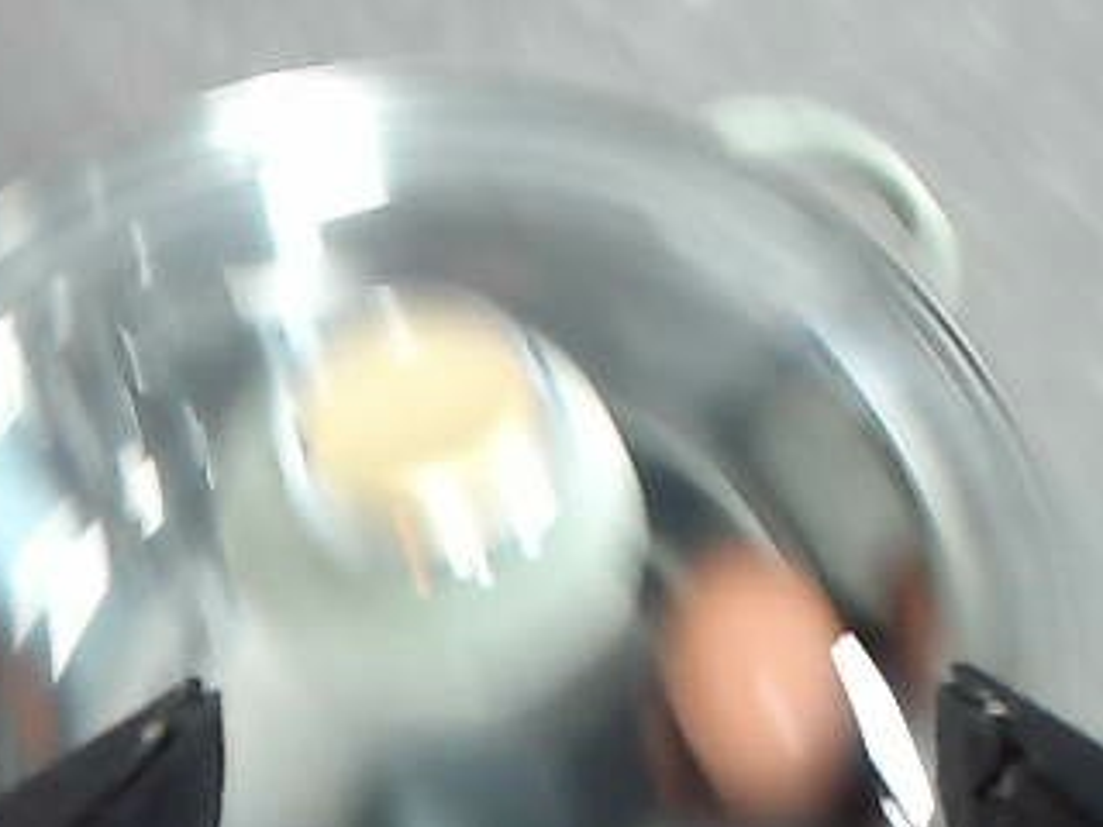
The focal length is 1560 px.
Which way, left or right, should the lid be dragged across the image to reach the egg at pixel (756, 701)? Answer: right
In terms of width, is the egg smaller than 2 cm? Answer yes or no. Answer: No
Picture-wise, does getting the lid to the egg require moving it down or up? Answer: down
